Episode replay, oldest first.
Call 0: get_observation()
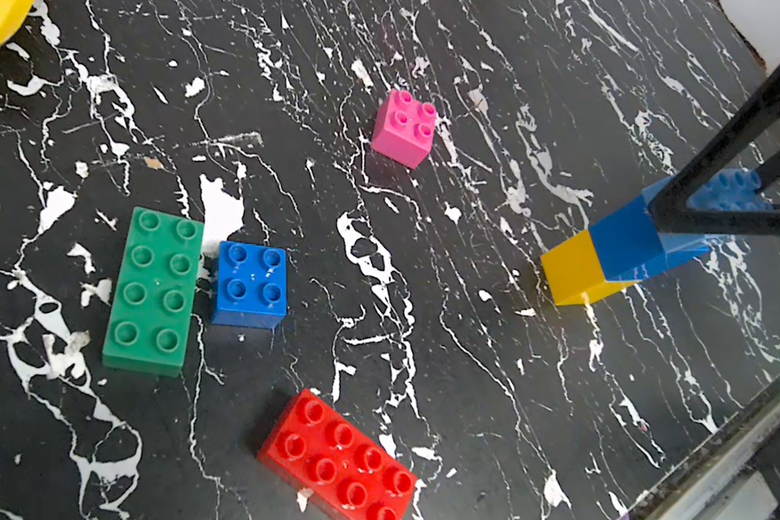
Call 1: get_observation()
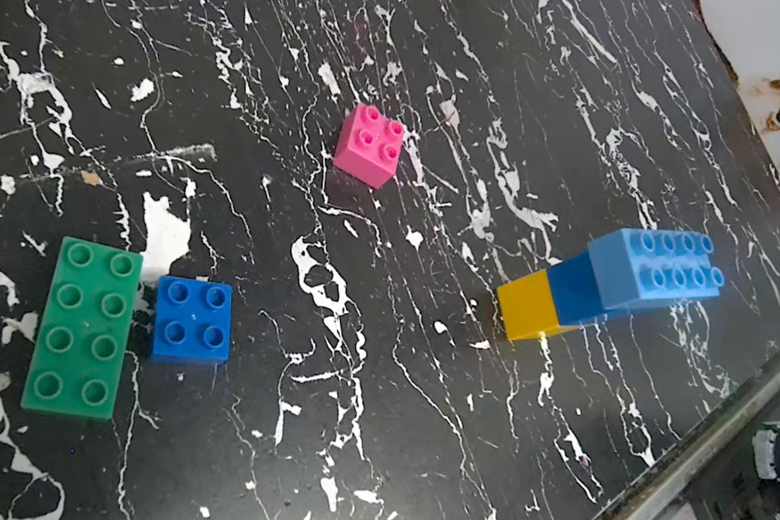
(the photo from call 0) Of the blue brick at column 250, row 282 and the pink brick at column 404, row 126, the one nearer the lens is the blue brick.
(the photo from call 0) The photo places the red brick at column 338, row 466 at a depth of 22 centimeters.
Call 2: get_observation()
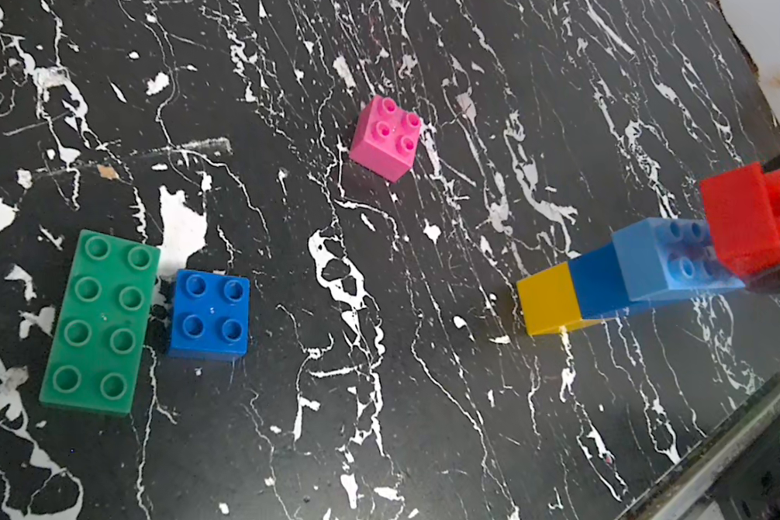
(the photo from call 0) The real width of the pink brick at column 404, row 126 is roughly 4 centimeters.
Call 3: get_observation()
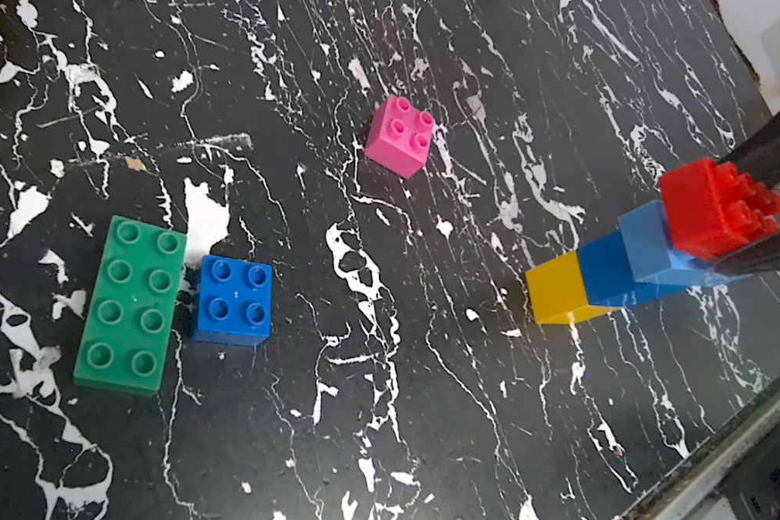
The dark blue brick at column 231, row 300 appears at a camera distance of 22 centimeters.
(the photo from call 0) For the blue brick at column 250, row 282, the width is 3 centimeters.
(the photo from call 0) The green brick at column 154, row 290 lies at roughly 22 centimeters from the camera.
